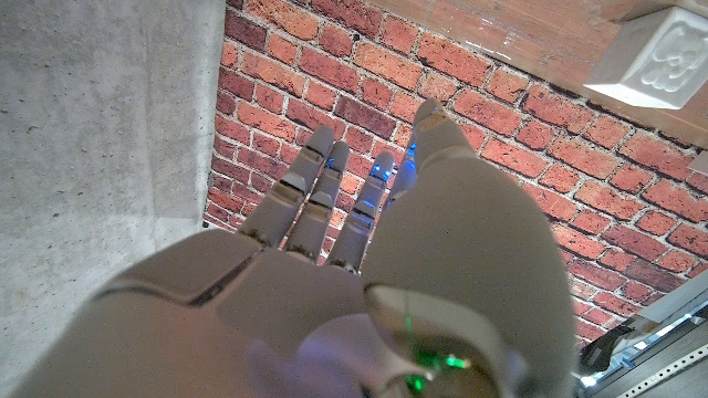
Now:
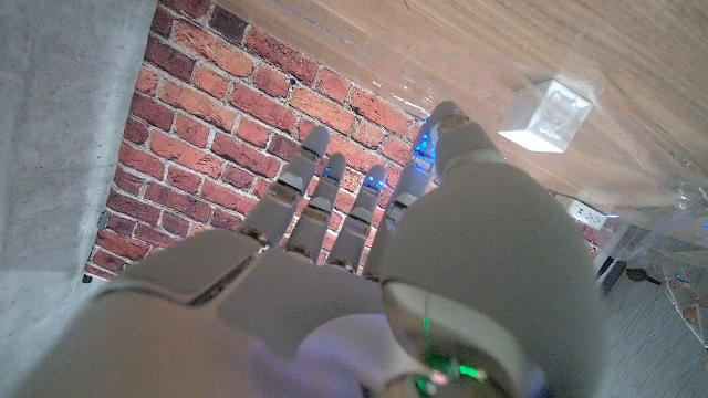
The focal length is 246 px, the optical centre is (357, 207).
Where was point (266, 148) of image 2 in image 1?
[332, 111]
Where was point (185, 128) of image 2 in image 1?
[264, 97]
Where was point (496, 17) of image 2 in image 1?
out of view
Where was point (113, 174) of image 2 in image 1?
[212, 141]
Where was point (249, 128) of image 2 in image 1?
[317, 92]
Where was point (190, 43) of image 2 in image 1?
[261, 11]
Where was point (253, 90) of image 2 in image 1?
[319, 52]
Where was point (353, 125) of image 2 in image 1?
[420, 79]
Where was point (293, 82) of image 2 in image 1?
[357, 37]
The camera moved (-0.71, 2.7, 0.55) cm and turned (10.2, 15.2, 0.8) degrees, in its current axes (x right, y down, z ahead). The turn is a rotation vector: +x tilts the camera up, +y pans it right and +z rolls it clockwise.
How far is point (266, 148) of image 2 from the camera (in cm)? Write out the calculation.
Same point in image 1: (332, 111)
Lens distortion: small, but non-square pixels can throw off triangulation
Estimated depth ≈ 71.1 cm
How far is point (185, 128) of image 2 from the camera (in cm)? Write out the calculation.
Same point in image 1: (264, 97)
Lens distortion: small, but non-square pixels can throw off triangulation
Estimated depth ≈ 67.7 cm
